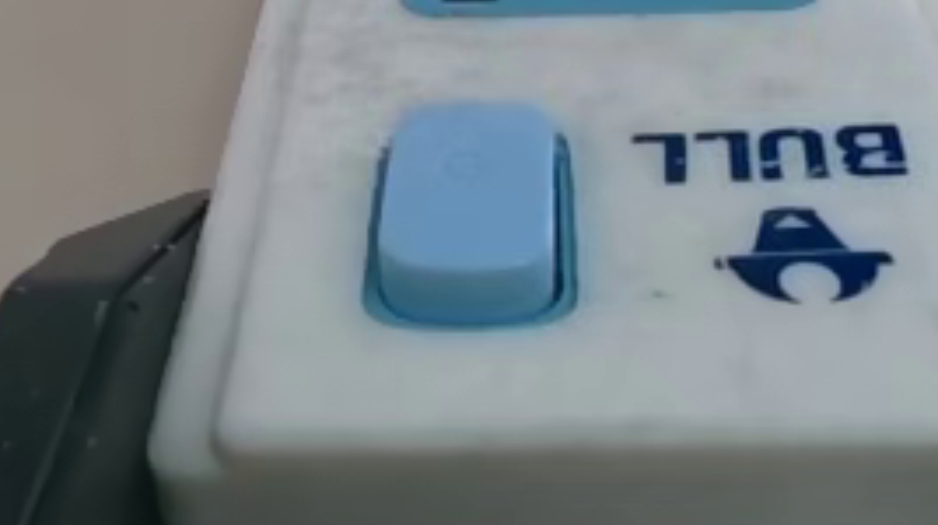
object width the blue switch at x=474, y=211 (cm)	1.2
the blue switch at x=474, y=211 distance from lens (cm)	8.3
